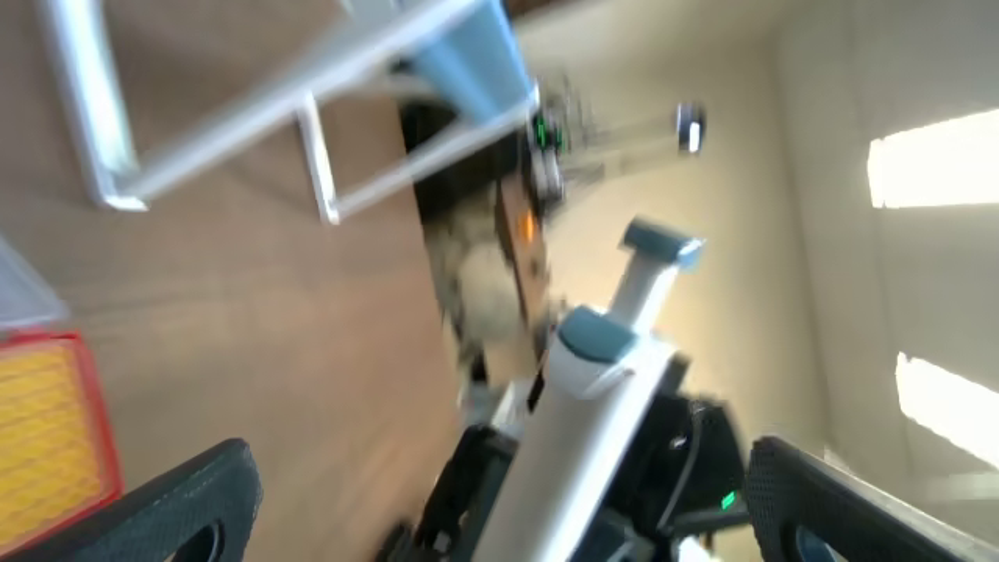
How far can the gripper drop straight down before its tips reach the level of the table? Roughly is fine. 0.28 m.
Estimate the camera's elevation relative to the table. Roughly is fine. 0.30 m.
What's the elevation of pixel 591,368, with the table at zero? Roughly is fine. 0.30 m.
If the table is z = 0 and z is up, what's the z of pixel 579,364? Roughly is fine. 0.29 m.
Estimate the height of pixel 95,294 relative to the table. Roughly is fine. 0.00 m.
